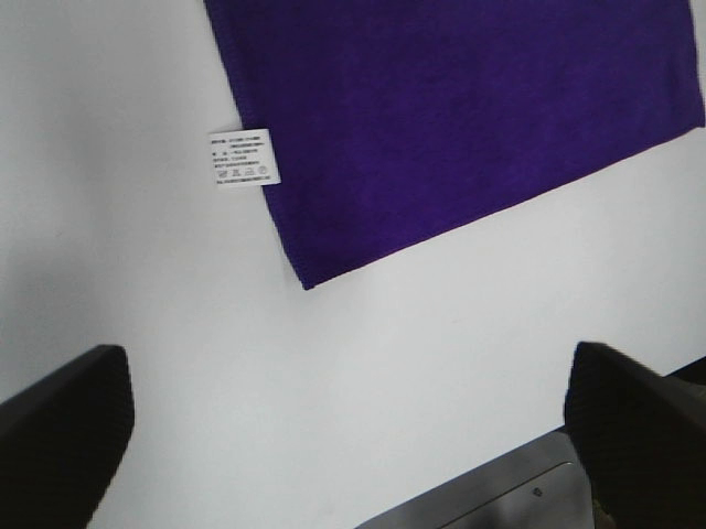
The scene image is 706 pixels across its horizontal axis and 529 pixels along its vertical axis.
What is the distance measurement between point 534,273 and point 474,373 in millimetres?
71

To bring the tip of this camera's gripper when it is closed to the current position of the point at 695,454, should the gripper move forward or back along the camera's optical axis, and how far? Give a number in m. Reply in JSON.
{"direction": "back", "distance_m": 0.039}

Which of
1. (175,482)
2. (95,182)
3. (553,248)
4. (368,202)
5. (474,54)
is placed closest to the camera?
(95,182)

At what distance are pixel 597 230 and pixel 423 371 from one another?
6.04 inches

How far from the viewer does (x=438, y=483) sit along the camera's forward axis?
308mm

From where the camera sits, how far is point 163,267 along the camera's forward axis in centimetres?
23.5

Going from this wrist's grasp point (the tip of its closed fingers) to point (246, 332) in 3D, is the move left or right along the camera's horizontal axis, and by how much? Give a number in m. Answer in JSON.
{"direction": "left", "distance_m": 0.048}

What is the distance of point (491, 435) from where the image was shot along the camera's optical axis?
1.062 feet

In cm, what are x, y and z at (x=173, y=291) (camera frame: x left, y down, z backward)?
(7.7, 2.2, -23.7)

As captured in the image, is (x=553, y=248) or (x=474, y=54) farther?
(x=553, y=248)

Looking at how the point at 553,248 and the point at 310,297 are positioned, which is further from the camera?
the point at 553,248

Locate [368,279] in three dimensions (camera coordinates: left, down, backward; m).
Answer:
(-0.009, 0.020, -0.280)

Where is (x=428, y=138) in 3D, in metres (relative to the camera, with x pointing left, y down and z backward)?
(-0.041, -0.054, -0.290)

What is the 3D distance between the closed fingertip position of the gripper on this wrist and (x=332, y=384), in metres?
0.159

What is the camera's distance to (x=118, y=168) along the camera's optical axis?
0.737 ft

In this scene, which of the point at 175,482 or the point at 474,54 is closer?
the point at 175,482

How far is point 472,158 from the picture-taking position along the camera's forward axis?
303 mm

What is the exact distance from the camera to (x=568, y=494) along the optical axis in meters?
0.583

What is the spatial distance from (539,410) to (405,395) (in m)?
0.102

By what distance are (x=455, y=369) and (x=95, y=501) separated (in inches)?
9.10

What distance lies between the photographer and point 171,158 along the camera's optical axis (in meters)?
0.234

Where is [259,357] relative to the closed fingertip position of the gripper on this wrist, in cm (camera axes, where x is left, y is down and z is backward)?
(4.3, 2.3, -13.5)

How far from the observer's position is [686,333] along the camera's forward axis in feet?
1.326

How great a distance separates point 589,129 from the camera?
34.3 cm

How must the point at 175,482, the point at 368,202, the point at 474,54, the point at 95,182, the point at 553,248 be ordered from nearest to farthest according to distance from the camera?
the point at 95,182, the point at 175,482, the point at 368,202, the point at 474,54, the point at 553,248

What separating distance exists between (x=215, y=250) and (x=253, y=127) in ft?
0.191

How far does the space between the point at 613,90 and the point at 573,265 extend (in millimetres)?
115
